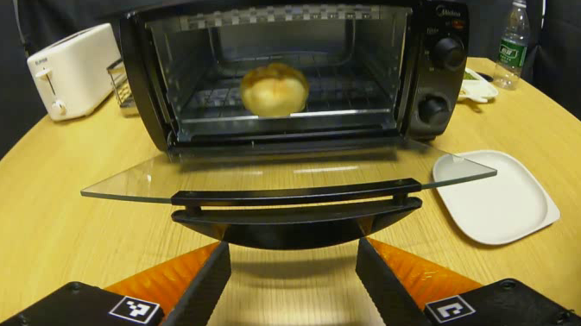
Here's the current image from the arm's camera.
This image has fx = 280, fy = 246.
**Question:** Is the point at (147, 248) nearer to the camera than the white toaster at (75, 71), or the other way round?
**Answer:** point at (147, 248)

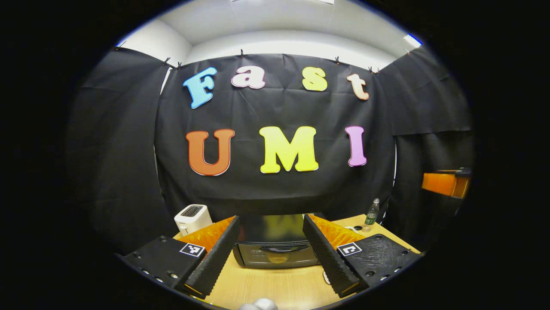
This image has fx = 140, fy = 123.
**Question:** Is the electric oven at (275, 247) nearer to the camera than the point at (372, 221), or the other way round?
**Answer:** electric oven at (275, 247)

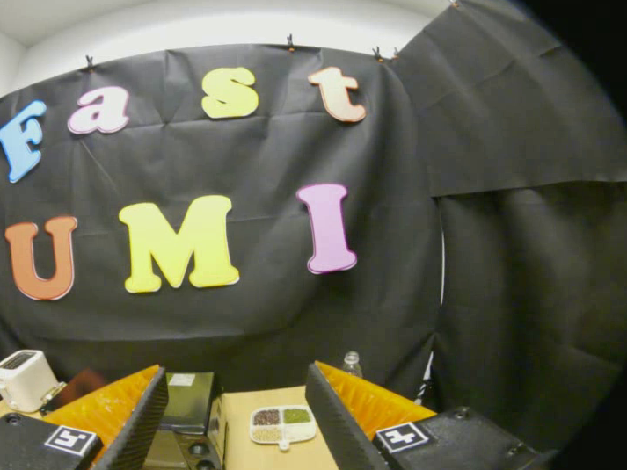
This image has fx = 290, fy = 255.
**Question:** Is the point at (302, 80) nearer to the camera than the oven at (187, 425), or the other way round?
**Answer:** oven at (187, 425)

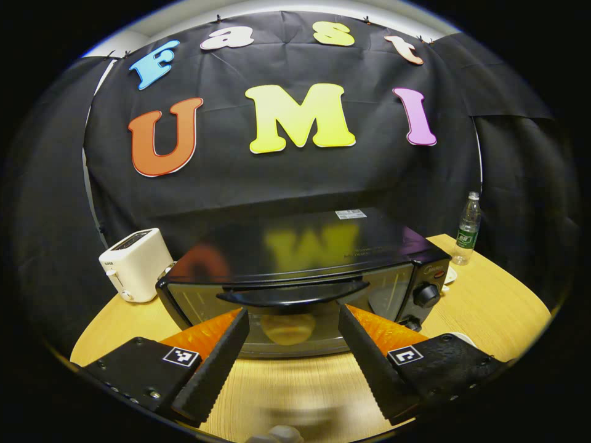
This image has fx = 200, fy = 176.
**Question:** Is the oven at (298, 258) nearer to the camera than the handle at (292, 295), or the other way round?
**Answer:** handle

